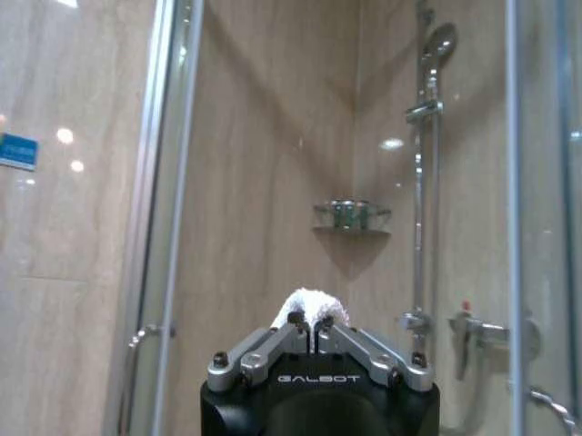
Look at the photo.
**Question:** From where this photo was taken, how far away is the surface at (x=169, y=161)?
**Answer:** About 53.9cm

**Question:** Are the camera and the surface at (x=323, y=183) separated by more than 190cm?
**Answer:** No

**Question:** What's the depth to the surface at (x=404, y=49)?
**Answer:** About 117.7cm

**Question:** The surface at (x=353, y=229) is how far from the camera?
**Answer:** About 119.4cm

